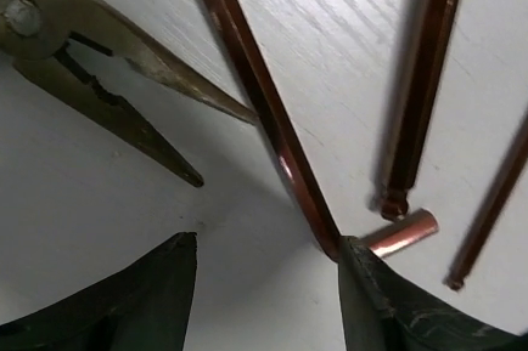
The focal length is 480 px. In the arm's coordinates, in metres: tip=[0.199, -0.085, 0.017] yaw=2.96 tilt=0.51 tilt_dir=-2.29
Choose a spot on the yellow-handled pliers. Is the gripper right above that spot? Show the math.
Yellow-handled pliers: at (27, 13)
Spot straight below the gripper: (257, 230)
Gap right in the picture ≈ -0.054 m
Gap up in the picture ≈ 0.070 m
Picture right, in the arm's axes = (cos(yaw), sin(yaw)) = (cos(2.96), sin(2.96)) = (-0.984, 0.181)
Picture up, in the arm's axes = (-sin(yaw), cos(yaw)) = (-0.181, -0.984)
Move = gap right × picture right + gap up × picture up = -0.054 × (-0.984, 0.181) + 0.070 × (-0.181, -0.984) = (0.040, -0.079) m
Goal = tip + move = (0.199, -0.085) + (0.040, -0.079) = (0.239, -0.164) m
Distance to move = √(0.040² + (-0.079)²) = 0.089 m
Lined up (within 0.02 m)? 0.089 ≥ 0.02, so no
